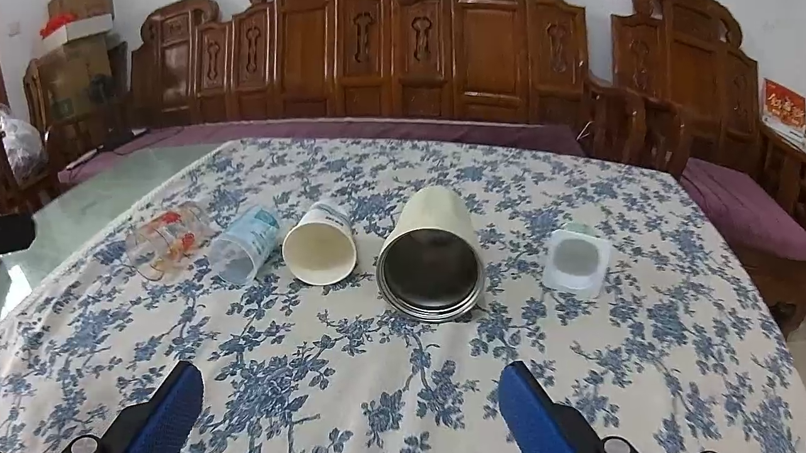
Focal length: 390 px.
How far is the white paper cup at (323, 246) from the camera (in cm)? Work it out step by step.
Physical size ~ 7.1 cm
Edges: (297, 224), (352, 271)
Size in the image = sqrt((352 - 297)**2 + (271 - 224)**2) = 72 px
Depth = focal length * physical size / size in the image = 390 * 7.1 / 72 = 38.5 cm
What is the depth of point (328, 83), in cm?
137.0
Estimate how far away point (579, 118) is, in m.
1.092
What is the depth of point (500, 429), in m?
0.239
